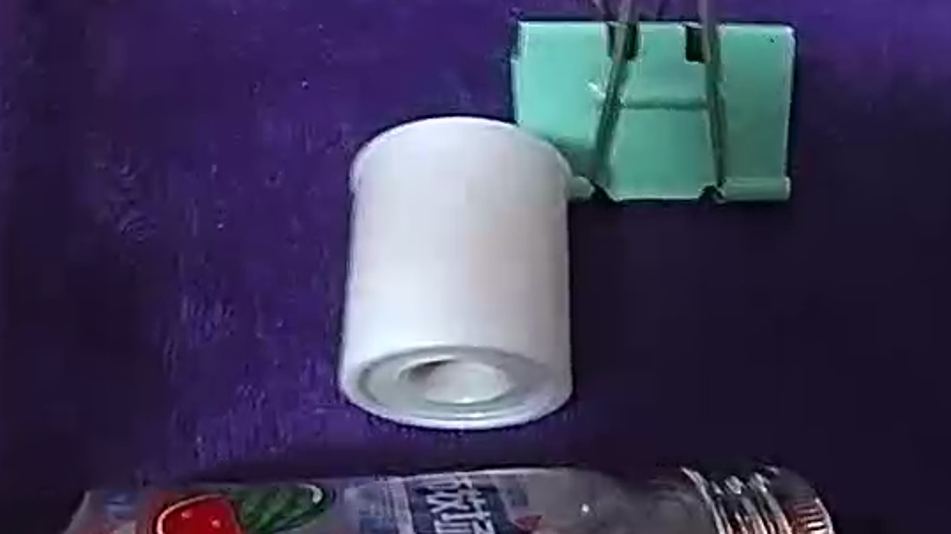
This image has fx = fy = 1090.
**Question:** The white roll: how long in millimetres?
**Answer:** 40 mm

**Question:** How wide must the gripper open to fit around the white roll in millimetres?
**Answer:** 26 mm

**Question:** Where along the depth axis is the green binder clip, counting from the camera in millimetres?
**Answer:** 156 mm

